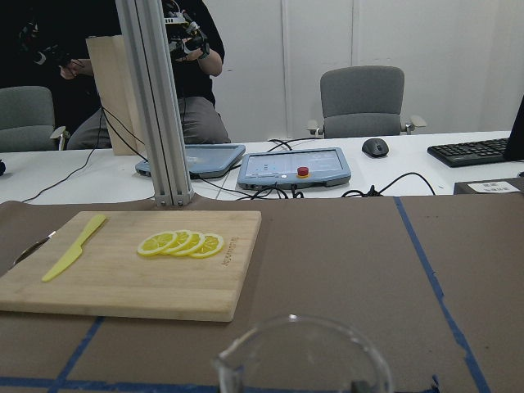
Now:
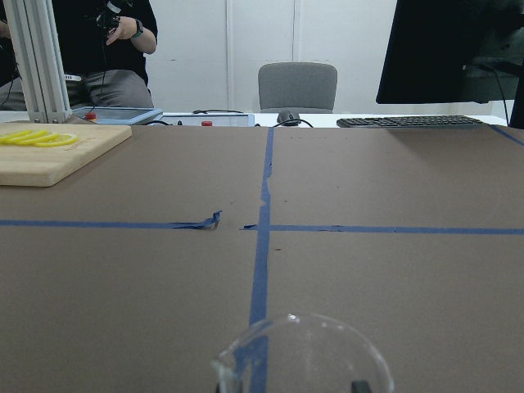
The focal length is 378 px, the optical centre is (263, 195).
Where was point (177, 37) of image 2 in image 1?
[233, 47]
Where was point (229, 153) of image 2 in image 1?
[377, 250]
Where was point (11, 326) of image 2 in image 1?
out of view
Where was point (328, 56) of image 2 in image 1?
[389, 54]
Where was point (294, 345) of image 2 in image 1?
out of view
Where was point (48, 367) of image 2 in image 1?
out of view
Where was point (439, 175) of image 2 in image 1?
out of view
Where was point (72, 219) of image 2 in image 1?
[282, 384]
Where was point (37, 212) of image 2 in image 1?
[241, 371]
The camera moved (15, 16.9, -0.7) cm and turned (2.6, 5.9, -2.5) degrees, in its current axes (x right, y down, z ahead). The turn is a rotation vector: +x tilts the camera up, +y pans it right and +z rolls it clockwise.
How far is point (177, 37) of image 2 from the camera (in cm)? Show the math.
Same point in image 1: (233, 47)
Lens distortion: small
With the camera's turn undone = (233, 47) rotated by (-2.6, -5.9, 2.5) degrees = (200, 63)
Disparity in y = 63 - 37 = 26 px
Pixels from centre = 63 - 195 = -132 px
Depth = (focal length * move down - pixels from centre * move ahead) / disparity = (378 * 16.9 - (-132) * (-0.7)) / 26 = (6388.2 - 92.4) / 26 = 6295.8 / 26 = 242.1 cm
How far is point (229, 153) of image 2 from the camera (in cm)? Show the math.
Same point in image 1: (377, 250)
Lens distortion: small
With the camera's turn undone = (377, 250) rotated by (-2.6, -5.9, 2.5) degrees = (334, 270)
Disparity in y = 270 - 153 = 117 px
Pixels from centre = 270 - 195 = 75 px
Depth = (focal length * move down - pixels from centre * move ahead) / disparity = (378 * 16.9 - 75 * (-0.7)) / 117 = (6388.2 - (-52.5)) / 117 = 6440.7 / 117 = 55.0 cm
